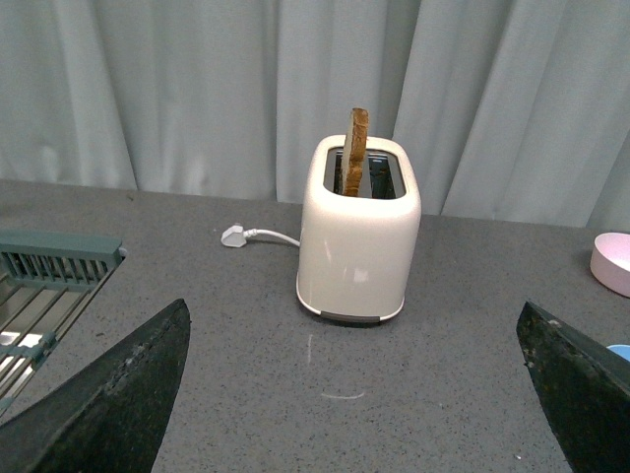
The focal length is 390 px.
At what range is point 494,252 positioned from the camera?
634mm

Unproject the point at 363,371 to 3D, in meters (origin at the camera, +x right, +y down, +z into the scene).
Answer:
(0.054, 0.140, 0.429)

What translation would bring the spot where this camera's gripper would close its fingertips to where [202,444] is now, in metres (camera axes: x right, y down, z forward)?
(-0.112, 0.165, 0.251)

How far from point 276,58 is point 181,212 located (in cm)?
30.4

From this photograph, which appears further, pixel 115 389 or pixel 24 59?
pixel 24 59

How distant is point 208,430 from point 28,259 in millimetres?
438

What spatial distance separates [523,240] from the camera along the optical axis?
26.38 inches

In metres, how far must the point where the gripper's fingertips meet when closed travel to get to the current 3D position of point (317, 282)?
0.35

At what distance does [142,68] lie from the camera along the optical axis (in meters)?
0.64

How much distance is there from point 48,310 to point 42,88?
39.8cm

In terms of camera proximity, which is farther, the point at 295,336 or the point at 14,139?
the point at 14,139

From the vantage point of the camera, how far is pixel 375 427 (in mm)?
376

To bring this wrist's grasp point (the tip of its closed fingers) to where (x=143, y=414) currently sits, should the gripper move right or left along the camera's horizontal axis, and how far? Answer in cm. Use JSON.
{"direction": "left", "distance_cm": 4.4}

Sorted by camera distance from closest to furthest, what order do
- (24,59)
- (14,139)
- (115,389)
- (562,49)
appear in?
(115,389), (562,49), (24,59), (14,139)

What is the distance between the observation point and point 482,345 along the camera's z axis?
46.6 centimetres

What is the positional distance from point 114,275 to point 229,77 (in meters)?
0.35

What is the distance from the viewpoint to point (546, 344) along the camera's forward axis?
0.09 metres

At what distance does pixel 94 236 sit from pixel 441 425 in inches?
21.60

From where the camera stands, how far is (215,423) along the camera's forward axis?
370 mm

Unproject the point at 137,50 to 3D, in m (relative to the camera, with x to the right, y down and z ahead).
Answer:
(-0.284, -0.307, 0.625)

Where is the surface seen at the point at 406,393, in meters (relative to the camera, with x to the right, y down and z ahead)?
(0.096, 0.158, 0.408)

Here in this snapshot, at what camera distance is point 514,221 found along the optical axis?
723mm

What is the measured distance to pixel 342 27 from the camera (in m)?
0.57

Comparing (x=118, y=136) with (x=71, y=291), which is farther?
(x=118, y=136)

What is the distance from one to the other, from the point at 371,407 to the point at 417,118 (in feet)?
1.46

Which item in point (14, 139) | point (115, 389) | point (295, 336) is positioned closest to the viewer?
point (115, 389)

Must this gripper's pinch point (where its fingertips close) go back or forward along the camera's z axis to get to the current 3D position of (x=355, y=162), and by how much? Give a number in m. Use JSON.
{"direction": "forward", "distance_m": 0.294}
